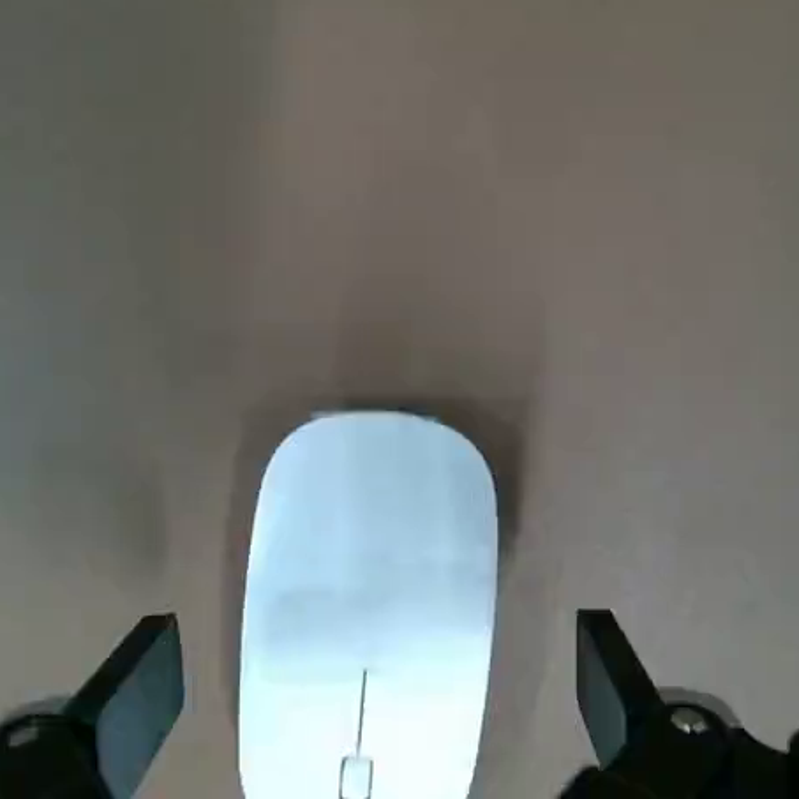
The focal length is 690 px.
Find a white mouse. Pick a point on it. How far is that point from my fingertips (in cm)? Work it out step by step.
Where the fingertips would meet: pixel (384, 618), depth: about 15.6 cm
White mouse: pixel (367, 641), depth: about 15.6 cm
Forward = object depth - fingertip depth = 15.6 - 15.6 = 0.0 cm
Right of the fingertips: about -0.4 cm
Down from the fingertips: about 0.6 cm
Distance = sqrt(forward^2 + right^2 + down^2) = sqrt(0.0^2 + (-0.4)^2 + 0.6^2) = 0.7 cm
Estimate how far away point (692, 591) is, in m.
0.176
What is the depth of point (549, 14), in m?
0.160
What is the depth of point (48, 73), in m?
0.157
